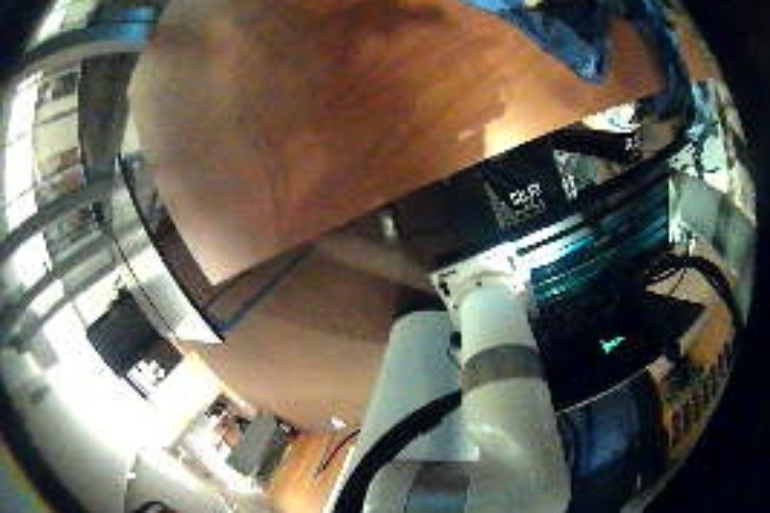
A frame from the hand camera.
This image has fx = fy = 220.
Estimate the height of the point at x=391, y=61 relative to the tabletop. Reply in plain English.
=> It's 0.0cm up.
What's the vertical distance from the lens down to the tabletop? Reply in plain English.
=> It's 22.8cm up.
